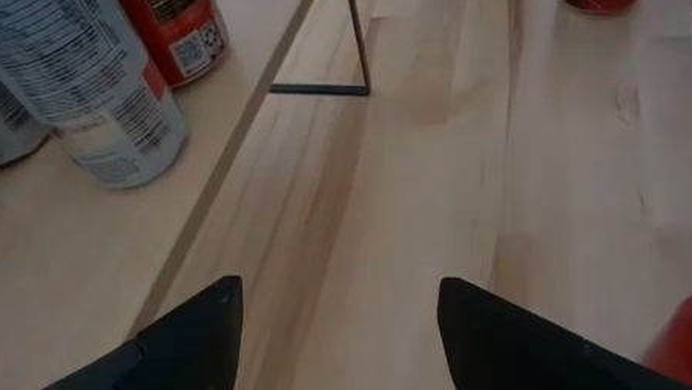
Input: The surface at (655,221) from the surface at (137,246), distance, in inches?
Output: 12.5 in.
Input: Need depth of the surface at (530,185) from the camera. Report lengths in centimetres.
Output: 37.1 cm.
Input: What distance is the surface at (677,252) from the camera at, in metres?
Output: 0.322 m.
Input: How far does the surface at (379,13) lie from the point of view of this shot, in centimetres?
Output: 53.6 cm.
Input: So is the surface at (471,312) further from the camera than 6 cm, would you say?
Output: Yes.
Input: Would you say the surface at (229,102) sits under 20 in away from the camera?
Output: Yes.
